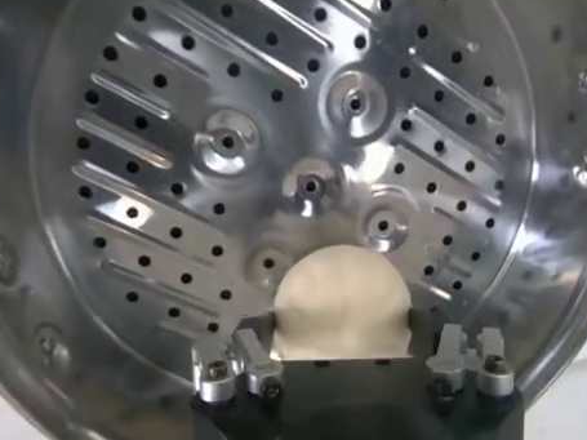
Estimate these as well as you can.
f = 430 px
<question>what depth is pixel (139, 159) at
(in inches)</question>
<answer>9.1 in</answer>
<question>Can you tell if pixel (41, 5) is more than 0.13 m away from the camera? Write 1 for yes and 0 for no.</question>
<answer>1</answer>
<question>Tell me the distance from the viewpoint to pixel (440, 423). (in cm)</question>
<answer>12.6 cm</answer>
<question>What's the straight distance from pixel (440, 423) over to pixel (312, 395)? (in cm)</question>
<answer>4.3 cm</answer>
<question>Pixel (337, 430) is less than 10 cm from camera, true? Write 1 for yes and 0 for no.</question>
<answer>0</answer>
